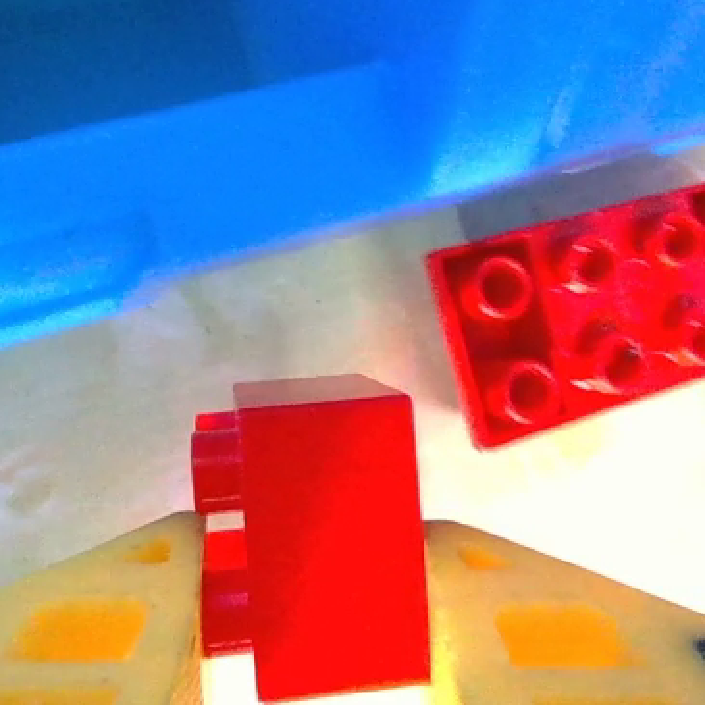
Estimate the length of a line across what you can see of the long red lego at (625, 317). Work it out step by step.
True size ≈ 2.9 cm
Endpoints: (597, 211), (645, 393)
Size in the image = √((645 − 597)² + (393 − 211)²) = 188 px
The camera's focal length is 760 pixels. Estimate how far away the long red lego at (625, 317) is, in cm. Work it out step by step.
Depth = focal length × true size ÷ size in the image = 760 × 2.9 ÷ 188 = 11.7 cm
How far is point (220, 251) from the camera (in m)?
0.071
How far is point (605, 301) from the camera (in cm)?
11.9
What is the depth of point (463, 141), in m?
0.070
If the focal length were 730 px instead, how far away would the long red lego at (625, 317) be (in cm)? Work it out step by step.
Depth = focal length × true size ÷ size in the image = 730 × 2.9 ÷ 188 = 11.3 cm
